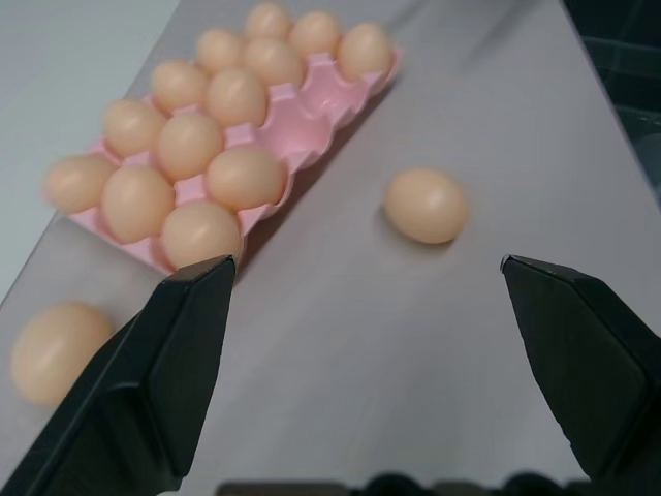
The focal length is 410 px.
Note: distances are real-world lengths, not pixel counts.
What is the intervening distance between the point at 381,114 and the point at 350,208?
8.8 centimetres

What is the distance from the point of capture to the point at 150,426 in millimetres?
62

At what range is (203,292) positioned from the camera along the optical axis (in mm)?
81

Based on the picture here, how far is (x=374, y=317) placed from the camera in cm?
20.4

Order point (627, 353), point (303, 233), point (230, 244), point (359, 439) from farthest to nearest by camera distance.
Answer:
point (303, 233), point (230, 244), point (359, 439), point (627, 353)

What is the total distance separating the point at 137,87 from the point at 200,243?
22.0 cm

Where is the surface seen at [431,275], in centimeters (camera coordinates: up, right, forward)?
(-1.3, 5.2, 21.3)

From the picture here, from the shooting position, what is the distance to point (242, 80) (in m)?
0.249

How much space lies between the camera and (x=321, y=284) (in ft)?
0.716

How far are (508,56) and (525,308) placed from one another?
0.957ft

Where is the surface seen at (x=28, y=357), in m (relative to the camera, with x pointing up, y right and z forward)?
(-0.048, -0.134, 0.177)

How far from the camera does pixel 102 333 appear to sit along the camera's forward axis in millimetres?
196

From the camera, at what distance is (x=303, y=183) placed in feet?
0.862

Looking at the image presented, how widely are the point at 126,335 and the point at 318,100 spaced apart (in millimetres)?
244

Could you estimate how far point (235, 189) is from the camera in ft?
0.690

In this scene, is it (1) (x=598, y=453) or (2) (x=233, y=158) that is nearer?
(1) (x=598, y=453)

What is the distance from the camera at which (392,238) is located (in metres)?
0.229

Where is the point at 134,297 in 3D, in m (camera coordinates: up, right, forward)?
(-0.027, -0.110, 0.227)

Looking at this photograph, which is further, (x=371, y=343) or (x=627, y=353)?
(x=371, y=343)

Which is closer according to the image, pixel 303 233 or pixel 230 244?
pixel 230 244

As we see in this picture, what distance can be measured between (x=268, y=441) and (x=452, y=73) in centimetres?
28.2

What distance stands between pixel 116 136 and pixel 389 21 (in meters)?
0.254

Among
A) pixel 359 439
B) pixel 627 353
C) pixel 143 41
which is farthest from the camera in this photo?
pixel 143 41
